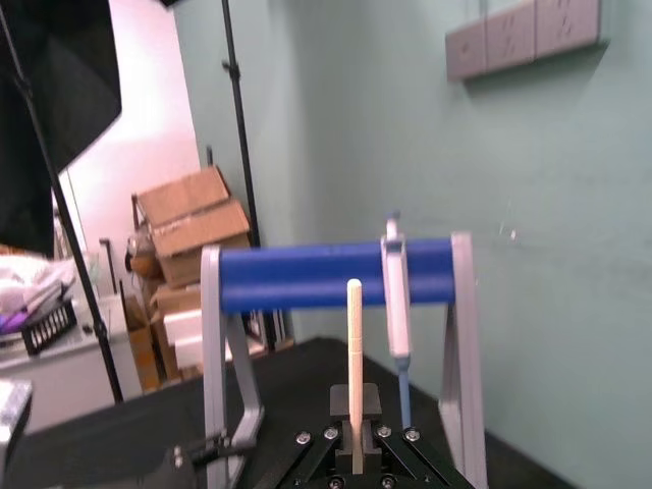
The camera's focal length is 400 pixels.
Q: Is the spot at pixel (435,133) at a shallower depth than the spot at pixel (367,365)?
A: No
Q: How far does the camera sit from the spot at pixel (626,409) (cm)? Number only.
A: 63.5
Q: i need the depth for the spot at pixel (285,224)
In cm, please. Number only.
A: 158.6
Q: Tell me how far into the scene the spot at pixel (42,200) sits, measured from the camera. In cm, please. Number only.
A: 100.4
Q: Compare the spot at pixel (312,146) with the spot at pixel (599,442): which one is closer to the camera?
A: spot at pixel (599,442)
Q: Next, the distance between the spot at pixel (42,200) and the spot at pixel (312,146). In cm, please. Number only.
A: 75.6
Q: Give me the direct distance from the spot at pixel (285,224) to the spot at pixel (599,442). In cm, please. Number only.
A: 118.8
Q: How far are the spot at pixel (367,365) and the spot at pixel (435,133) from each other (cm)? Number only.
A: 49.6
